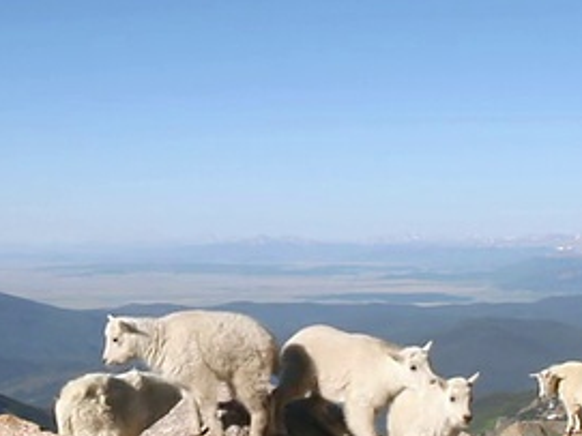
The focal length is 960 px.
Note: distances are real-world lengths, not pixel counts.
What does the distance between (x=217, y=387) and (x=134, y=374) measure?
4993 mm

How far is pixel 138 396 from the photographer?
18.1 meters

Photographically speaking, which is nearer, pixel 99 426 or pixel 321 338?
pixel 321 338

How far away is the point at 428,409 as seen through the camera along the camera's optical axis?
1310cm

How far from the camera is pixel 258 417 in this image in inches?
537

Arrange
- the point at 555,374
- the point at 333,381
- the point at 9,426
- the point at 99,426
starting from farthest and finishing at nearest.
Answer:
1. the point at 555,374
2. the point at 99,426
3. the point at 333,381
4. the point at 9,426

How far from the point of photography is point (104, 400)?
691 inches

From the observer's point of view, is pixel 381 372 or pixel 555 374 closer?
pixel 381 372

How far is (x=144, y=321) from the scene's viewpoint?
1521 cm

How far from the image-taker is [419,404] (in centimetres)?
1328

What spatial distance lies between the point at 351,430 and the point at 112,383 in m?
5.65

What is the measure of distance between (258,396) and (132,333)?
8.35ft

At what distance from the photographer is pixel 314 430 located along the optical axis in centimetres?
1522

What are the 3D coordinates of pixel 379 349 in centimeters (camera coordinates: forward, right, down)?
(1452, 133, 200)

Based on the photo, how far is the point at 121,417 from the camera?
17.7 m

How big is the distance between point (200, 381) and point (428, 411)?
3345 millimetres

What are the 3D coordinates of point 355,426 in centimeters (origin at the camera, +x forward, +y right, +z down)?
(1395, 94, 307)

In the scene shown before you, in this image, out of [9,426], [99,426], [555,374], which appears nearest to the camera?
[9,426]

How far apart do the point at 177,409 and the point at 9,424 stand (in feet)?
16.2

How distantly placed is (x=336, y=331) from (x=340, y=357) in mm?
713

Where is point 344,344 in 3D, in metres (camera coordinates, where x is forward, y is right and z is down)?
(14.60, 0.82, 1.95)

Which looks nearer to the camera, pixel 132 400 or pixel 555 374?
pixel 132 400

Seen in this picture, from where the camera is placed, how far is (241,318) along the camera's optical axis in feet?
48.1
